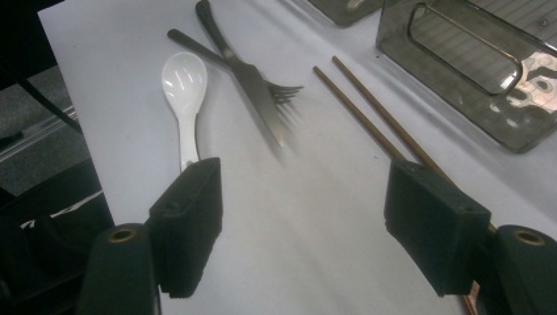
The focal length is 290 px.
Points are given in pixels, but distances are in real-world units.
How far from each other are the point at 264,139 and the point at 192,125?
0.062 meters

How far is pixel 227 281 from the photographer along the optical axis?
186 mm

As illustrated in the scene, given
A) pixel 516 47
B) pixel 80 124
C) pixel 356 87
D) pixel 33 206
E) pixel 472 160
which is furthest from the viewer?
pixel 33 206

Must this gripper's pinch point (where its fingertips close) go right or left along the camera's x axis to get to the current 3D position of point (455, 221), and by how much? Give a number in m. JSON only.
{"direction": "right", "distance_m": 0.033}

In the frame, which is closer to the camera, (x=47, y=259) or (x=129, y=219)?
(x=129, y=219)

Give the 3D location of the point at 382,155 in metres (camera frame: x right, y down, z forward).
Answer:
(0.079, -0.002, 0.213)

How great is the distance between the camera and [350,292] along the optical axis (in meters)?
0.174

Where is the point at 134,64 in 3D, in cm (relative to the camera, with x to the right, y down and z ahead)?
(-15.1, -9.9, 30.0)

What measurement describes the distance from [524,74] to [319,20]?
0.189m

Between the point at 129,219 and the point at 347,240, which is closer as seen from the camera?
the point at 347,240

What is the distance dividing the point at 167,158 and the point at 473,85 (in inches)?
9.31

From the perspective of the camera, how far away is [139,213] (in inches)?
8.58

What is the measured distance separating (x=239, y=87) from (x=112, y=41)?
17.8cm

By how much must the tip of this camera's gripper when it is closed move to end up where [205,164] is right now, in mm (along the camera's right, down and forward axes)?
(-33, -6, -18)

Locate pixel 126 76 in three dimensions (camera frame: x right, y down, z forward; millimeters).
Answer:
(-156, -84, 293)

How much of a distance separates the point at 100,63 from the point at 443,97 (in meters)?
0.339

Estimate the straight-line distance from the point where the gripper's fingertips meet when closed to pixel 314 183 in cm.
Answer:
10.0

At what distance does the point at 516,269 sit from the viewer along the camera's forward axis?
2.13 inches

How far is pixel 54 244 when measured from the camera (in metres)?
0.252

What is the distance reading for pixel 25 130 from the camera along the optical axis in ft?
4.097

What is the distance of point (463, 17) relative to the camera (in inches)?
6.91

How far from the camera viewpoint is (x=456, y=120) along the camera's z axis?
0.219 meters

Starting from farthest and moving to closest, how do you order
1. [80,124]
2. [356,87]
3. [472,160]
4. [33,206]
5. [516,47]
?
[33,206]
[80,124]
[356,87]
[472,160]
[516,47]

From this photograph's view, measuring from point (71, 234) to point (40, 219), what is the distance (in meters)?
0.038

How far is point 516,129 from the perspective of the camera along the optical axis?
0.186m

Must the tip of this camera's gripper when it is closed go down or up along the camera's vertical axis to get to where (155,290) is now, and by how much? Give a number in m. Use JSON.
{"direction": "down", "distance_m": 0.016}

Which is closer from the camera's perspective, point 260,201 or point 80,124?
point 260,201
